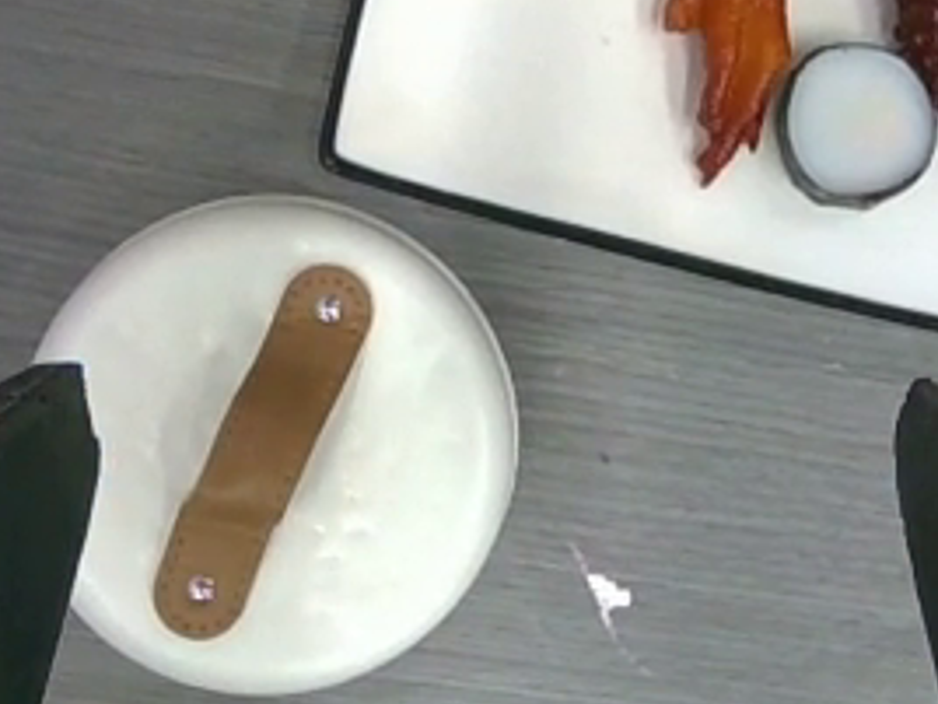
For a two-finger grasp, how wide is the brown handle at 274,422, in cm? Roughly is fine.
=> approx. 2 cm
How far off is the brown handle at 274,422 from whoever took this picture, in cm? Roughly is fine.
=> approx. 27 cm
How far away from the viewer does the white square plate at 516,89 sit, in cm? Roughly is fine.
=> approx. 30 cm
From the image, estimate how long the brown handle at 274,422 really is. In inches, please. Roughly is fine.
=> approx. 3 in
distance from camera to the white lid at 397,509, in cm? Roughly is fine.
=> approx. 29 cm
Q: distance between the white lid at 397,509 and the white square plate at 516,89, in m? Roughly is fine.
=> approx. 0.09 m
